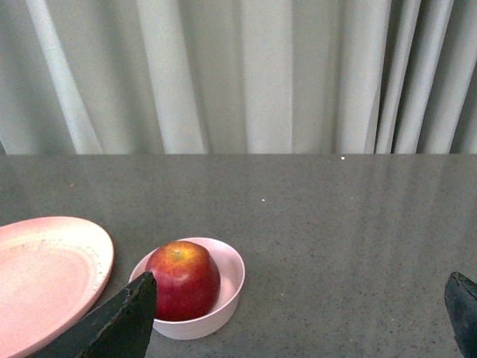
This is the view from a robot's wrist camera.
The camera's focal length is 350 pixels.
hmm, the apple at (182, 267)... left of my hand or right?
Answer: Left for the apple at (182, 267).
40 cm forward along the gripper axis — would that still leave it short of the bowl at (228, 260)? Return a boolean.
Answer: False
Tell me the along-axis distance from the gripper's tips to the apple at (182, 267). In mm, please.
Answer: About 184 mm along the axis.
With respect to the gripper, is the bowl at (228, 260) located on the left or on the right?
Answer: I'm going with left.
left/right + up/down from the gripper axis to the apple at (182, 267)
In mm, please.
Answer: Move 95 mm to the left and 152 mm down.
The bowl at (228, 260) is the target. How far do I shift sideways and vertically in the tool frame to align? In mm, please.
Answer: The in-plane displacement from the gripper axis to the bowl at (228, 260) amounts to 59 mm to the left and 187 mm down.
